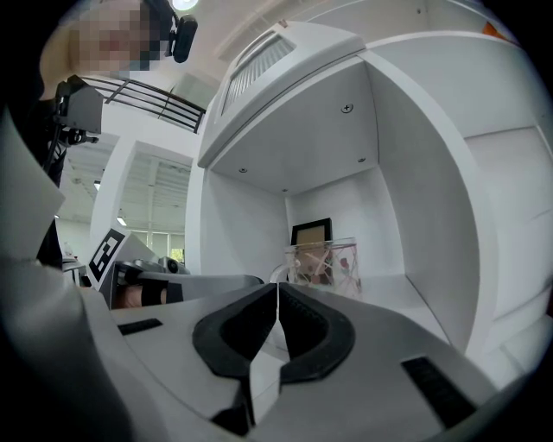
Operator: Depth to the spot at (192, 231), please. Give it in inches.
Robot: roughly 42.5 inches
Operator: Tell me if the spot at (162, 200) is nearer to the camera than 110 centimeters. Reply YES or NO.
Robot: NO
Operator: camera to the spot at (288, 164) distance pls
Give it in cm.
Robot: roughly 22.0 centimeters
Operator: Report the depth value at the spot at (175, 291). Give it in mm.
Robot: roughly 73 millimeters
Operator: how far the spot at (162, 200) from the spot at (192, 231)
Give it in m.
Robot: roughly 2.513 meters
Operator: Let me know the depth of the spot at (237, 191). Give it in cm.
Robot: roughly 24.7 centimeters
